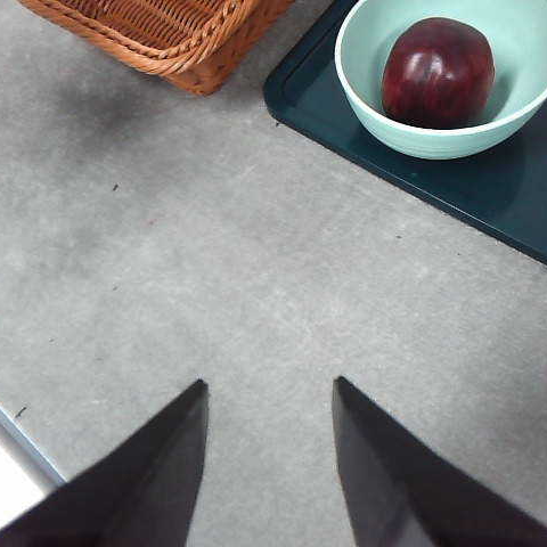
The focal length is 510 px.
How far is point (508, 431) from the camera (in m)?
0.25
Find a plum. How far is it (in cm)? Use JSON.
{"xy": [438, 71], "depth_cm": 27.3}
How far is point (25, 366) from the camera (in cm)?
32.3
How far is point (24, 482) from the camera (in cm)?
29.6
